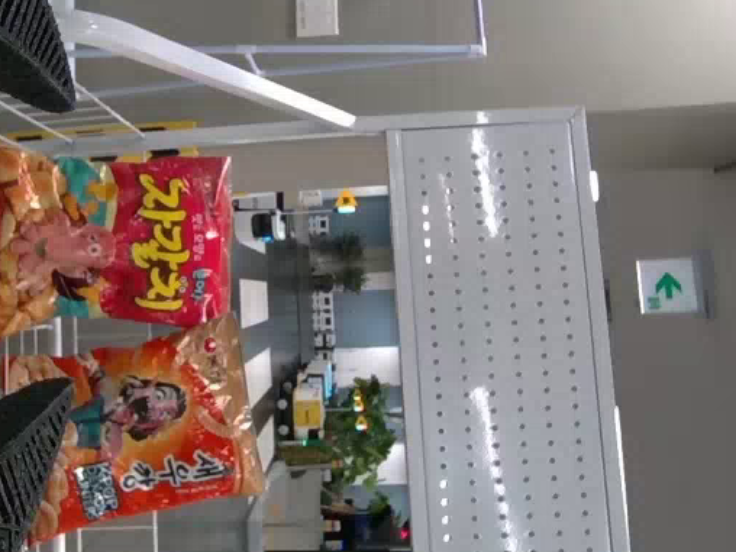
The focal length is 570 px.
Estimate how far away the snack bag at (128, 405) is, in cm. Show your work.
Actual span ≈ 14.9 cm
Endpoints: (118, 348), (149, 510)
Span in pixels = √((149 − 118)² + (510 − 348)²) = 165 px
Distance from the camera = focal length × actual span / span in pixels = 570 × 14.9 / 165 = 51.5 cm
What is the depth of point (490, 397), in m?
0.528
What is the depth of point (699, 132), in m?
1.707
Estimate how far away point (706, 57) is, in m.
1.479
